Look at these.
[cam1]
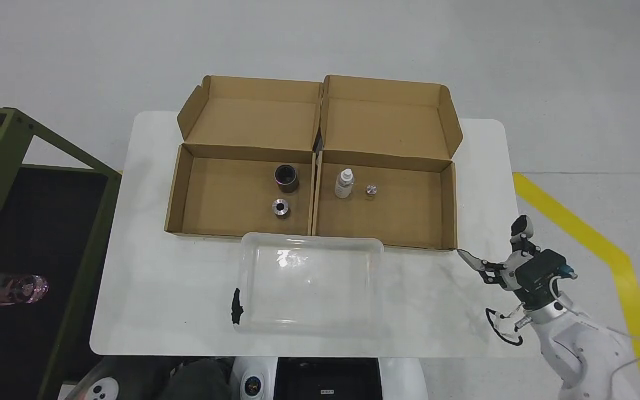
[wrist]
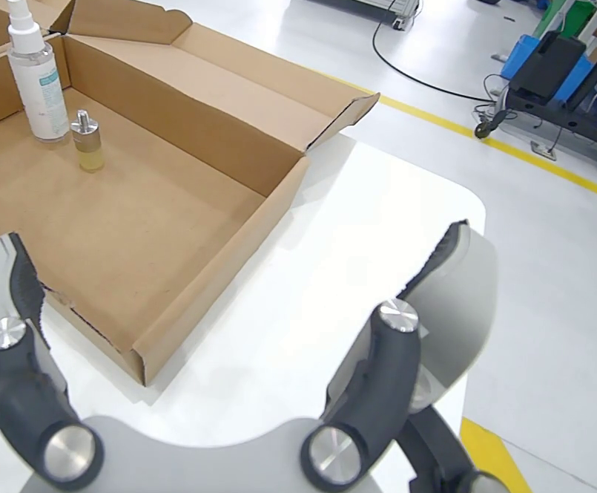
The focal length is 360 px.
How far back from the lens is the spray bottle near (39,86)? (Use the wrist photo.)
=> 28.0 cm
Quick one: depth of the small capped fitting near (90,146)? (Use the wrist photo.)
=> 30.2 cm
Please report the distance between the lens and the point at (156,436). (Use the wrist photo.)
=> 22.6 cm
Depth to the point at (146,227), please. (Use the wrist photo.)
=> 30.7 cm
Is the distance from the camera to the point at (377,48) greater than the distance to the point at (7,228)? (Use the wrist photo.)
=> Yep
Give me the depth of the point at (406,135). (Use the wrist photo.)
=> 168.7 cm
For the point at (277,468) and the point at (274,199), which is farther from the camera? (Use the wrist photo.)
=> The point at (274,199)
